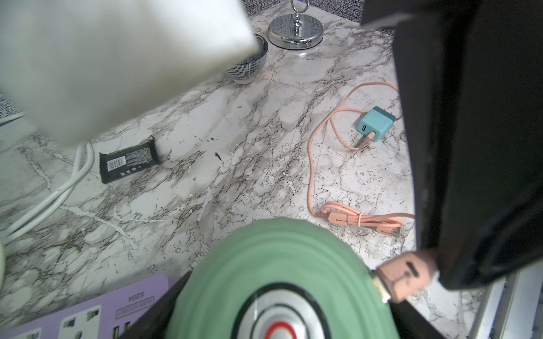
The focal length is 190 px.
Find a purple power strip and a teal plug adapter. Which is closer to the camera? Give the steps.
Purple power strip: pixel (74, 317), depth ≈ 17.0 cm
Teal plug adapter: pixel (375, 125), depth ≈ 29.6 cm
Compare the depths: 17.0 < 29.6
Closer to the camera: purple power strip
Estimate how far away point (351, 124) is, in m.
0.330
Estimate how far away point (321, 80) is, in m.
0.393
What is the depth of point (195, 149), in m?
0.304
